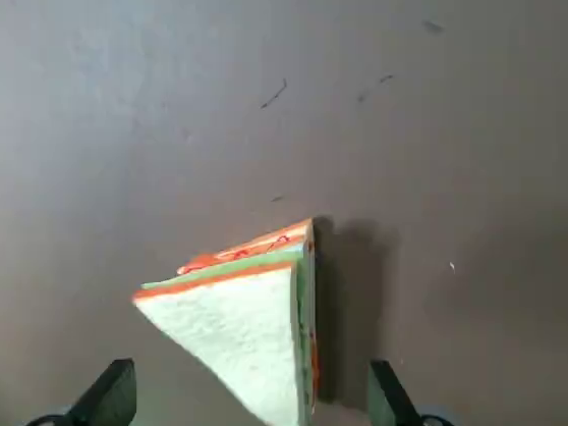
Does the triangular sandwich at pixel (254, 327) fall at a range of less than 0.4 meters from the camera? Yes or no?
Yes
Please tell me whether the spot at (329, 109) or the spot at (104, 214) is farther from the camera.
The spot at (104, 214)
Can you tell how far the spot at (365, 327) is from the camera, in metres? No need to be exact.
0.24 meters
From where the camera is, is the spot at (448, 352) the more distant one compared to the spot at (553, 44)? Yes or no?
Yes
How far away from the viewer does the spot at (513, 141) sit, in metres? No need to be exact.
0.18 meters
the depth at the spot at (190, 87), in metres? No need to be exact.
0.23 meters
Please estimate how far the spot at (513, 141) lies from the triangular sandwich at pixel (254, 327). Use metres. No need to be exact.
0.16 meters
